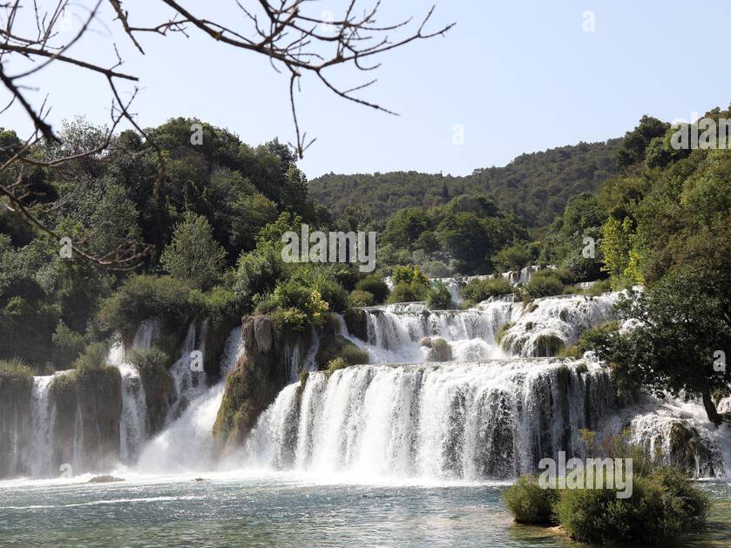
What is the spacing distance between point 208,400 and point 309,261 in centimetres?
970

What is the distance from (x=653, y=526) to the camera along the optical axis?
38.8ft

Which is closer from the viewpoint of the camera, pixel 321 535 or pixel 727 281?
pixel 321 535

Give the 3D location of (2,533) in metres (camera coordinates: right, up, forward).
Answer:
(-5.88, -4.20, 14.65)

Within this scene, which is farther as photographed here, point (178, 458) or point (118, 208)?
point (118, 208)

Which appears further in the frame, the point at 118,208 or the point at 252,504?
the point at 118,208

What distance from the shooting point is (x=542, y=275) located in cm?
3745

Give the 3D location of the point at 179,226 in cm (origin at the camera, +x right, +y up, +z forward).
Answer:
(-796, 201, 3928)

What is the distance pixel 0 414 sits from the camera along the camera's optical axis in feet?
94.3

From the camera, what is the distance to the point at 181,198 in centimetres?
4673

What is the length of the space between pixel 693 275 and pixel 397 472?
839cm

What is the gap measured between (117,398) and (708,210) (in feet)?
60.5

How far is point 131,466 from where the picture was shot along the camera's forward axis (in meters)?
28.8

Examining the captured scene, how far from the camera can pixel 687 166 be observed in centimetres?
4055

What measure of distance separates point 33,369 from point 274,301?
29.4ft

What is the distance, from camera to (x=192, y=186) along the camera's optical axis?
151ft

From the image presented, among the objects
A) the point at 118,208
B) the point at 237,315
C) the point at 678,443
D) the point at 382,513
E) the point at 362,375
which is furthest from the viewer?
the point at 118,208

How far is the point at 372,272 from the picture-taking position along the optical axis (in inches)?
1668

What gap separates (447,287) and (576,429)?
66.2 feet

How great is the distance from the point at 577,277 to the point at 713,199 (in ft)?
48.8

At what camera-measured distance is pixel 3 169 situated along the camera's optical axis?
9.93 ft

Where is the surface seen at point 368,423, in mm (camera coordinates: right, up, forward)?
(63, -3923, 24099)

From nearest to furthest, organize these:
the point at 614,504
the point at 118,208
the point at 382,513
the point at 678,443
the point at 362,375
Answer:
the point at 614,504, the point at 382,513, the point at 678,443, the point at 362,375, the point at 118,208
